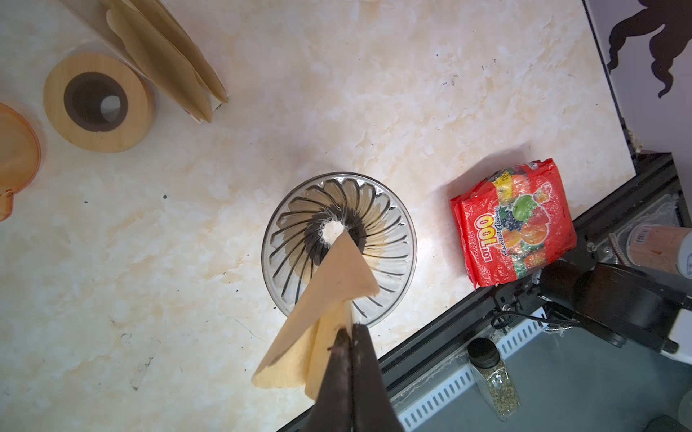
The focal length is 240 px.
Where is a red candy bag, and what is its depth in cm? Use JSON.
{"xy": [515, 227], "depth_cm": 35.2}
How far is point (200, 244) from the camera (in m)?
0.319
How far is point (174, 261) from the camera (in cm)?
31.6
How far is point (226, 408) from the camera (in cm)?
34.2
